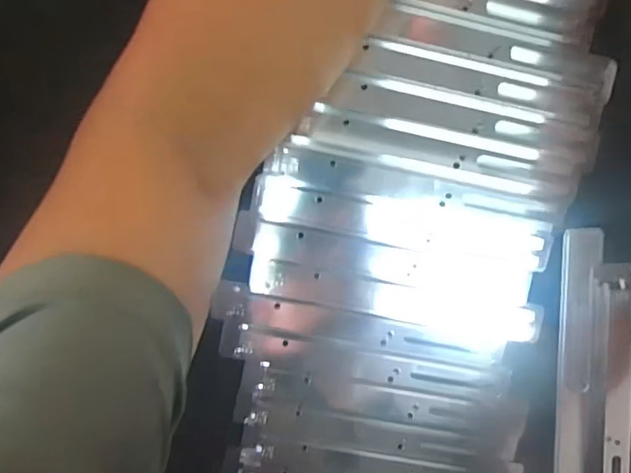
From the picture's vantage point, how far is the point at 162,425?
0.654 ft

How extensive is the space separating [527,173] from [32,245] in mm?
288

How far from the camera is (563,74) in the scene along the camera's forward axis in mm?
332

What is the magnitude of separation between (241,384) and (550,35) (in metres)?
0.312

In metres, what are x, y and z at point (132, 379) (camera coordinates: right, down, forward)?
(-0.064, 0.050, 0.182)

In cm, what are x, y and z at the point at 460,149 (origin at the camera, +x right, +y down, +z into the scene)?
(9.6, -5.7, 33.8)

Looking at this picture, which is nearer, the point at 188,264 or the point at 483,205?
the point at 188,264

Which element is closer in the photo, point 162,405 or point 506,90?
point 162,405

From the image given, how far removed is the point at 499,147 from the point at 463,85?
0.047 meters

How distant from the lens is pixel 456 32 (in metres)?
0.324

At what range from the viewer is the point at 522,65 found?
0.331 meters

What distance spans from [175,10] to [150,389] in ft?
0.491

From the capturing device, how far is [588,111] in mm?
338

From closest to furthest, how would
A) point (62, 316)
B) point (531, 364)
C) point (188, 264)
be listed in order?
point (62, 316)
point (188, 264)
point (531, 364)

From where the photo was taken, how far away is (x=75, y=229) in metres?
0.208

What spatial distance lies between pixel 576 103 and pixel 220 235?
0.249 metres

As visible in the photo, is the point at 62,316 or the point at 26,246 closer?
the point at 62,316

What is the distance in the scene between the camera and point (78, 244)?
210mm

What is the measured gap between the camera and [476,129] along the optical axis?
336mm

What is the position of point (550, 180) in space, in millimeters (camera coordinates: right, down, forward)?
(157, -37, 339)

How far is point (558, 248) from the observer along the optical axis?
351 millimetres

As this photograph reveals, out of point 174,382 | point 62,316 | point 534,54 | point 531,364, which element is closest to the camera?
point 62,316

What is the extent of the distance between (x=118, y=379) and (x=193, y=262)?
0.232 ft
